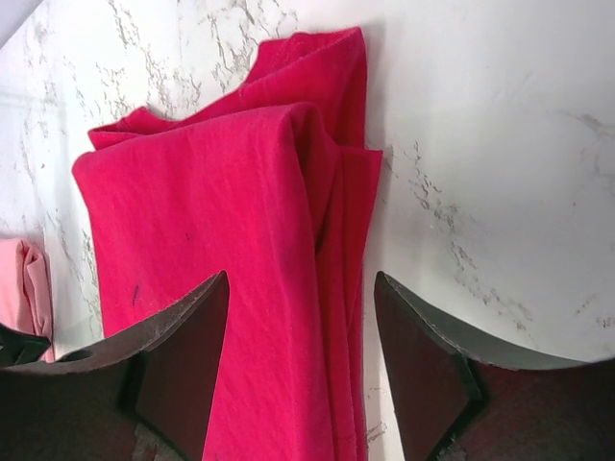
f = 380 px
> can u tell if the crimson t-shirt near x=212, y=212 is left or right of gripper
Left.
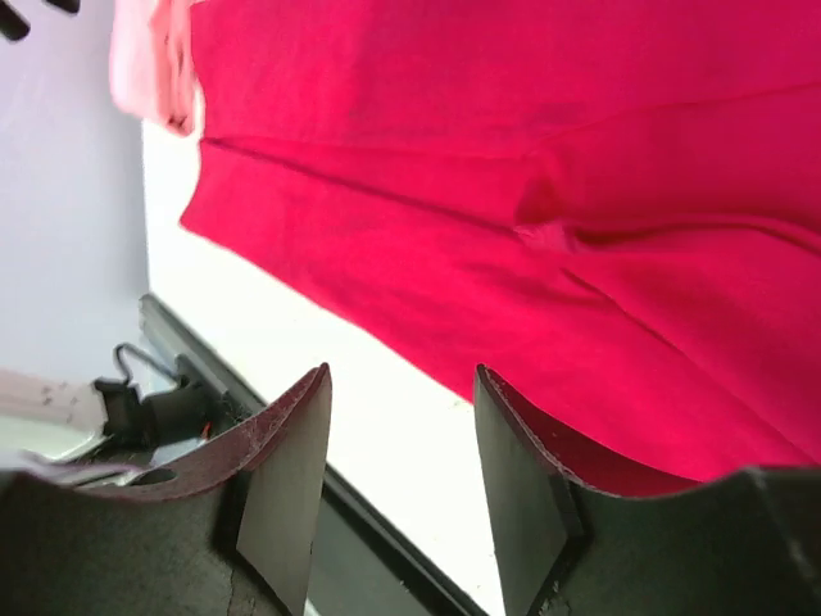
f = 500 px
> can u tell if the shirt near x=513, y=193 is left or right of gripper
Right.
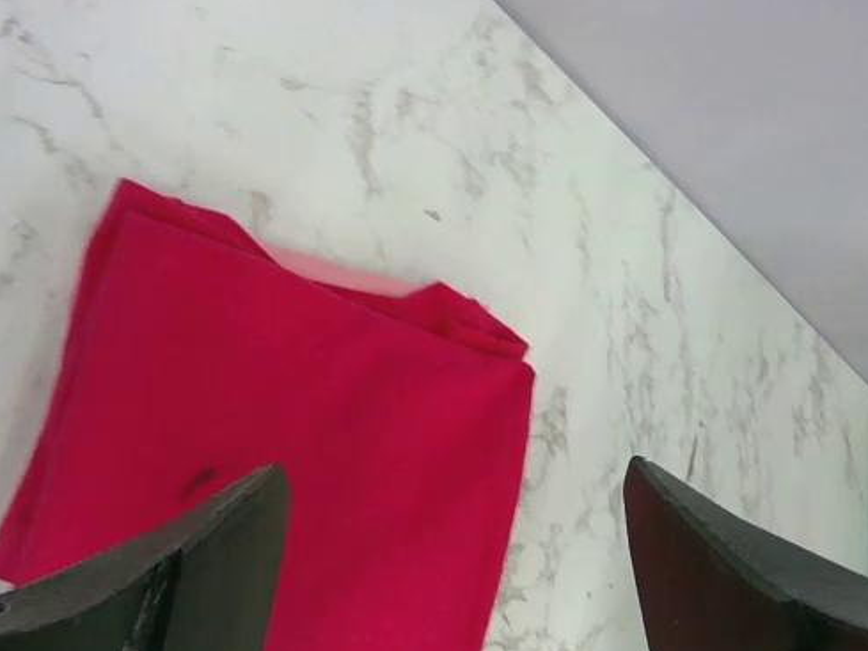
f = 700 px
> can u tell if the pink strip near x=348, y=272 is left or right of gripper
Left.
